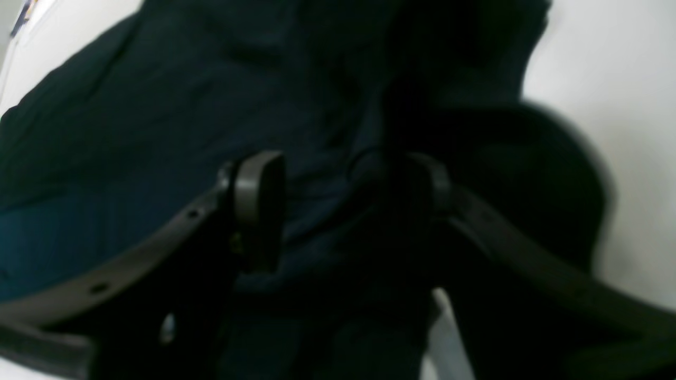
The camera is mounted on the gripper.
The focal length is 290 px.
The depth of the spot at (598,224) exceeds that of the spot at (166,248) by 6 cm.
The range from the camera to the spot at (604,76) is 14 cm.
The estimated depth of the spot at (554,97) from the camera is 14 cm.
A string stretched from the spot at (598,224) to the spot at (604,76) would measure 7 cm.
